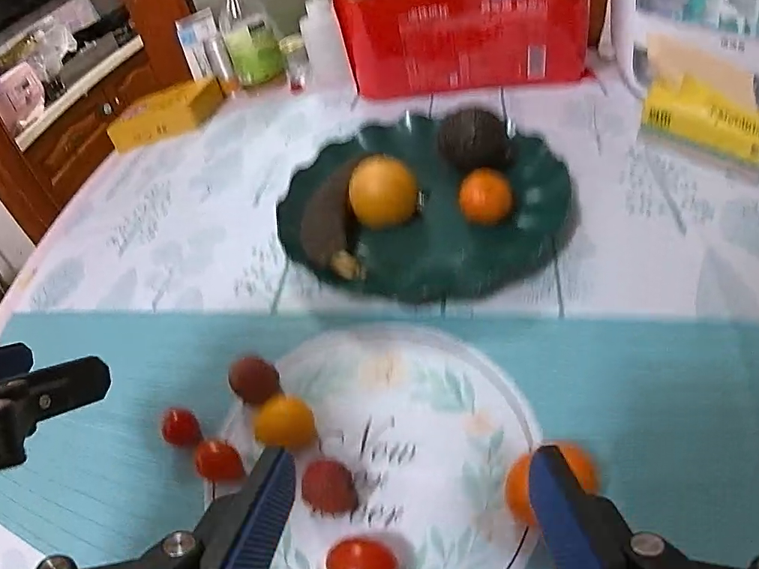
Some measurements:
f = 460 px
1. If the brown fruit at pixel (x=253, y=380) were nudged away from the picture's centre line, which way would it travel, right or left?
left
2. Which side of the brown fruit at pixel (x=253, y=380), right or left, should a spoon go if it must sit between the brown fruit at pixel (x=253, y=380) and the orange at pixel (x=486, y=197) in the picture?
right
3. Rejecting the object shown lower in the frame, which of the brown fruit at pixel (x=253, y=380) or the yellow fruit at pixel (x=382, y=190) would be chosen?
the yellow fruit
